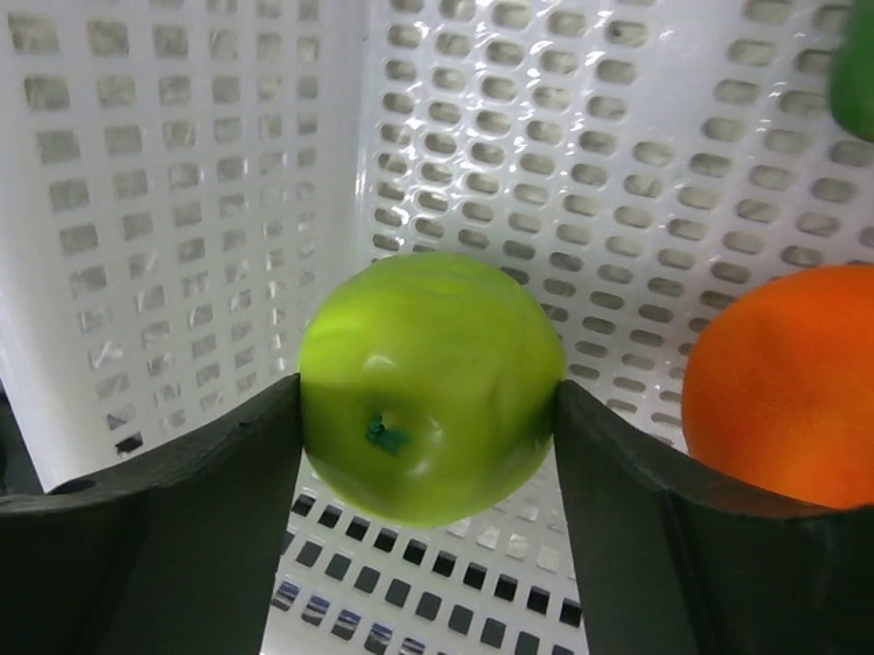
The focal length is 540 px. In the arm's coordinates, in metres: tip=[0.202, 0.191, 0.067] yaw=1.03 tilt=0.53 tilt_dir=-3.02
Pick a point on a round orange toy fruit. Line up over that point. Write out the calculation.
Round orange toy fruit: at (779, 388)
Where the gripper would land: (428, 391)
Offset right in the picture ~ 0.082 m
Offset up in the picture ~ 0.018 m
Picture right, in the arm's axes = (cos(yaw), sin(yaw)) = (cos(1.03), sin(1.03)) = (0.515, 0.857)
Picture up, in the arm's axes = (-sin(yaw), cos(yaw)) = (-0.857, 0.515)
Move = offset right * picture right + offset up * picture up = 0.082 * (0.515, 0.857) + 0.018 * (-0.857, 0.515) = (0.027, 0.080) m
Target = tip + move = (0.202, 0.191) + (0.027, 0.080) = (0.229, 0.271) m
Length of the move = sqrt(0.027**2 + 0.080**2) = 0.084 m
Lined up before moving (within 0.02 m)? 0.084 >= 0.02, so no
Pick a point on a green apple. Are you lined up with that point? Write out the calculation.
Green apple: at (432, 360)
Where the gripper would land: (428, 391)
Offset right in the picture ~ 0.008 m
Offset up in the picture ~ 0.021 m
Picture right, in the arm's axes = (cos(yaw), sin(yaw)) = (cos(1.03), sin(1.03)) = (0.515, 0.857)
Picture up, in the arm's axes = (-sin(yaw), cos(yaw)) = (-0.857, 0.515)
Move = offset right * picture right + offset up * picture up = 0.008 * (0.515, 0.857) + 0.021 * (-0.857, 0.515) = (-0.014, 0.018) m
Target = tip + move = (0.202, 0.191) + (-0.014, 0.018) = (0.188, 0.209) m
Length of the move = sqrt((-0.014)**2 + 0.018**2) = 0.023 m
Lined up (within 0.02 m)? 0.023 >= 0.02, so no
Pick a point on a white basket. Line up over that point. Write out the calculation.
White basket: at (213, 157)
Where the gripper would land: (428, 391)
Offset right in the picture ~ -0.060 m
Offset up in the picture ~ 0.059 m
Picture right, in the arm's axes = (cos(yaw), sin(yaw)) = (cos(1.03), sin(1.03)) = (0.515, 0.857)
Picture up, in the arm's axes = (-sin(yaw), cos(yaw)) = (-0.857, 0.515)
Move = offset right * picture right + offset up * picture up = -0.060 * (0.515, 0.857) + 0.059 * (-0.857, 0.515) = (-0.081, -0.021) m
Target = tip + move = (0.202, 0.191) + (-0.081, -0.021) = (0.121, 0.170) m
Length of the move = sqrt((-0.081)**2 + (-0.021)**2) = 0.084 m
Lined up before moving (within 0.02 m)? 0.084 >= 0.02, so no
